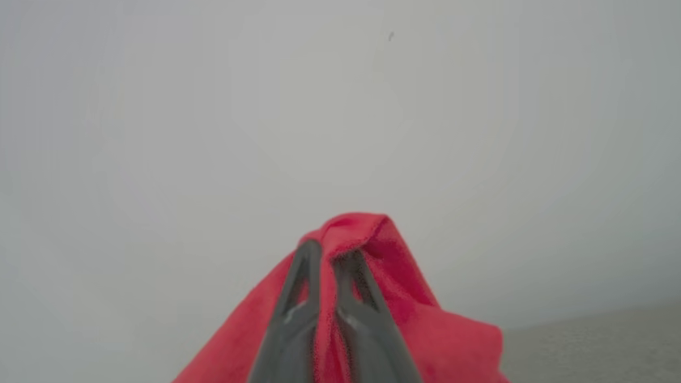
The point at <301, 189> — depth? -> 49.3 centimeters.
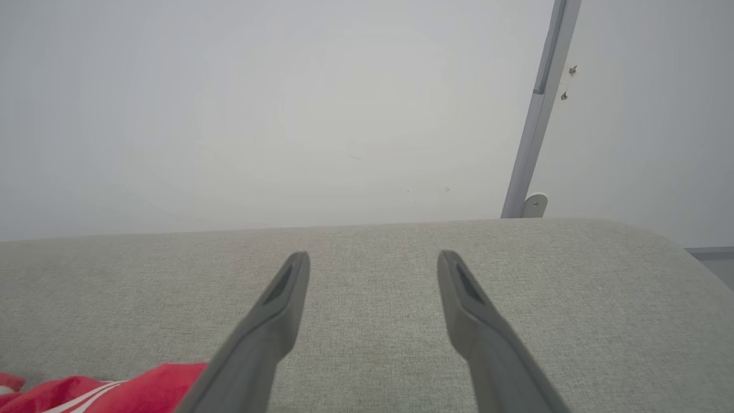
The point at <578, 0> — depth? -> 41.9 centimeters.
